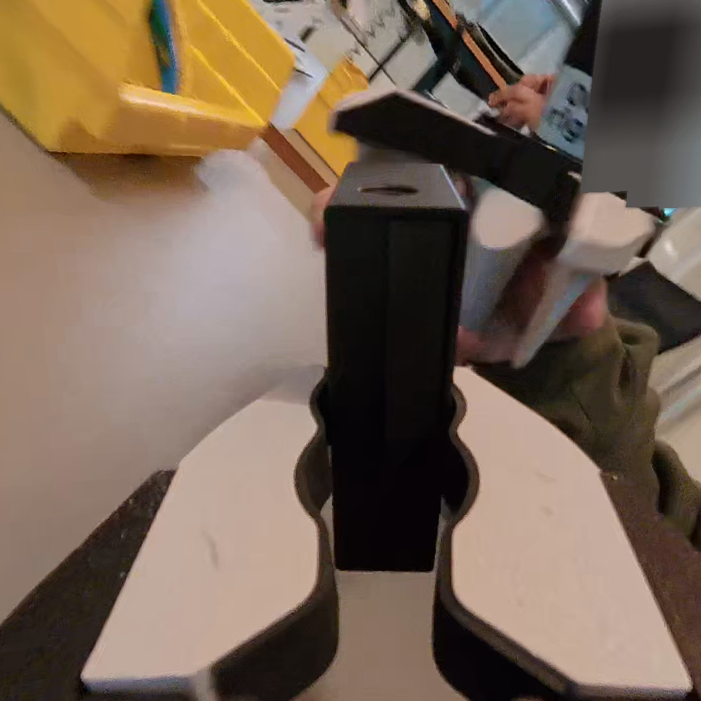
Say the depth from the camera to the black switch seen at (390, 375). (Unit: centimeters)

10.5cm

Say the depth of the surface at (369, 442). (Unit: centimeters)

11.0cm

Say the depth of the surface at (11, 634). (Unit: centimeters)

6.6cm

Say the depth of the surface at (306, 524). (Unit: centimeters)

8.0cm

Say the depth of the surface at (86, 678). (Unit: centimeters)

6.0cm

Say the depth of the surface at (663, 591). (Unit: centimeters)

6.6cm

